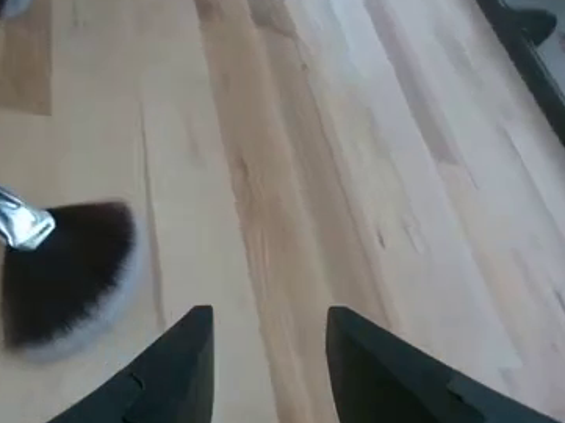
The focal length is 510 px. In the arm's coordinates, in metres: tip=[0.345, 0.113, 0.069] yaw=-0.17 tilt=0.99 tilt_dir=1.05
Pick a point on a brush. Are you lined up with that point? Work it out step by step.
Brush: pixel (72, 259)
Where the gripper would land, going straight down: (135, 408)
Error right in the image ≈ -0.030 m
Error up in the image ≈ 0.051 m
Image right, in the arm's axes = (cos(yaw), sin(yaw)) = (cos(-0.17), sin(-0.17)) = (0.986, -0.169)
Image up, in the arm's axes = (-sin(yaw), cos(yaw)) = (0.169, 0.986)
Move = error right * image right + error up * image up = -0.030 * (0.986, -0.169) + 0.051 * (0.169, 0.986) = (-0.021, 0.055) m
Target = tip + move = (0.345, 0.113) + (-0.021, 0.055) = (0.324, 0.168) m
Length of the move = sqrt((-0.021)^2 + 0.055^2) = 0.059 m
Lined up (within 0.02 m)? 0.059 >= 0.02, so no
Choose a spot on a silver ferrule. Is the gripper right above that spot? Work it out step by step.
Silver ferrule: pixel (21, 224)
Where the gripper would land, going straight down: (135, 408)
Error right in the image ≈ -0.050 m
Error up in the image ≈ 0.055 m
Image right, in the arm's axes = (cos(yaw), sin(yaw)) = (cos(-0.17), sin(-0.17)) = (0.986, -0.169)
Image up, in the arm's axes = (-sin(yaw), cos(yaw)) = (0.169, 0.986)
Move = error right * image right + error up * image up = -0.050 * (0.986, -0.169) + 0.055 * (0.169, 0.986) = (-0.040, 0.063) m
Target = tip + move = (0.345, 0.113) + (-0.040, 0.063) = (0.305, 0.176) m
Length of the move = sqrt((-0.040)^2 + 0.063^2) = 0.075 m
Lined up (within 0.02 m)? 0.075 >= 0.02, so no
